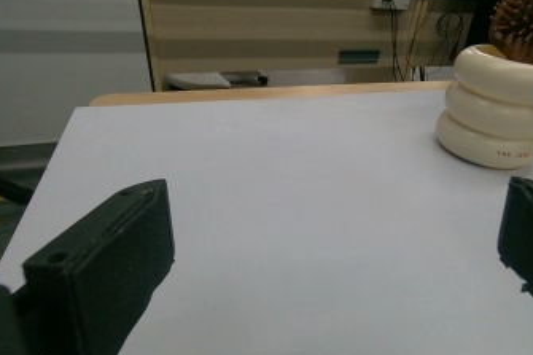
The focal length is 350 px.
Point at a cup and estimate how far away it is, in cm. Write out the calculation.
Pixel: (505, 105)
Opposite edges: (489, 166), (518, 63)
Span in pixels = sqrt((518 - 489)**2 + (166 - 63)**2) = 107 px
Real span ~ 9.4 cm
Depth = focal length * real span / span in pixels = 350 * 9.4 / 107 = 30.7 cm
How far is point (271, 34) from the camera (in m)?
1.415
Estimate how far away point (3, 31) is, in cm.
109.1
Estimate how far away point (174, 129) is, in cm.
35.2
